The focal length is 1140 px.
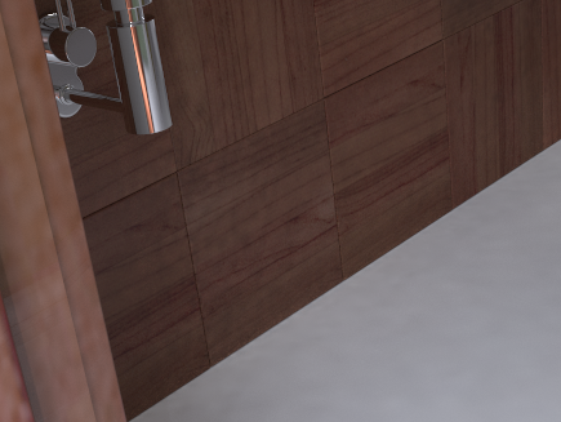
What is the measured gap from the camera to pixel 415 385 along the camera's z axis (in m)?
1.59

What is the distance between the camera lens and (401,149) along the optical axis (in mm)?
1956

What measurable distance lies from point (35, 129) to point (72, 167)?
0.87 meters

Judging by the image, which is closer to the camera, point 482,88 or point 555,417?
point 555,417

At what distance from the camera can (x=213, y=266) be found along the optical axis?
5.45ft

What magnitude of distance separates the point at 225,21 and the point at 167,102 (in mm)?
334

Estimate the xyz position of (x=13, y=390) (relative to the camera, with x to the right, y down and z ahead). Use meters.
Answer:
(-0.13, 0.09, 0.55)

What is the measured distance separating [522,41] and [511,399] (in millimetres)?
867

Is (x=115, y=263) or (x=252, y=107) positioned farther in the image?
(x=252, y=107)

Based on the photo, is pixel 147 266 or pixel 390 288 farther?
pixel 390 288

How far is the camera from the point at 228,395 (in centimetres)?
162

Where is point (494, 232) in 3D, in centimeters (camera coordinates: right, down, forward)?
(37, 4, 201)

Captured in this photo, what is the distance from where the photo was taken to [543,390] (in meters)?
1.55

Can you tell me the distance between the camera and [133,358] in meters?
1.57

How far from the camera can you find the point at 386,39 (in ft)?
6.13

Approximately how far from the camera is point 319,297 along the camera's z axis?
186 centimetres

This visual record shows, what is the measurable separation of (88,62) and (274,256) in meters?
0.52

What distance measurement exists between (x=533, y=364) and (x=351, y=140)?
0.47 m

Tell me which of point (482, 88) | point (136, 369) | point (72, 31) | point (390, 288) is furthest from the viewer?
point (482, 88)

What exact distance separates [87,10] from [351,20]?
52 cm

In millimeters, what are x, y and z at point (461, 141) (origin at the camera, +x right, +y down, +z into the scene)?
(323, -123, 2087)

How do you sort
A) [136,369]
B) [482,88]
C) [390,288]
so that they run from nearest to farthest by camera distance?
[136,369], [390,288], [482,88]

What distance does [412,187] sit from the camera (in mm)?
2001
